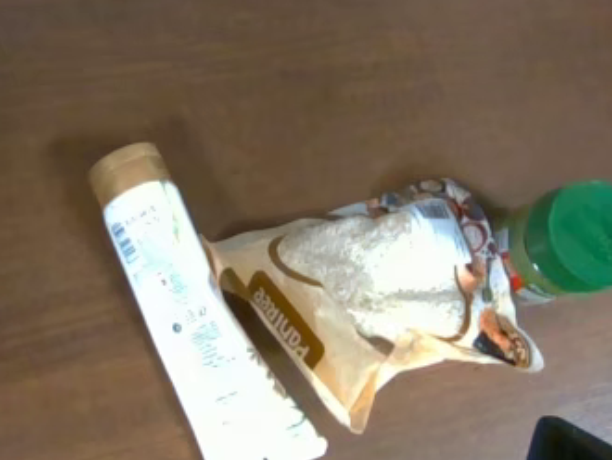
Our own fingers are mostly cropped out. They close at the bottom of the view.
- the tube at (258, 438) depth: 33.6 cm
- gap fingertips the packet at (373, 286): 30.4 cm
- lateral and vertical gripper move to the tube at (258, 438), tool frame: right 1.4 cm, down 17.4 cm
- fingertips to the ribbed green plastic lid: 33.4 cm
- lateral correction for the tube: right 1.4 cm
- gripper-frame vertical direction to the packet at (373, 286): down
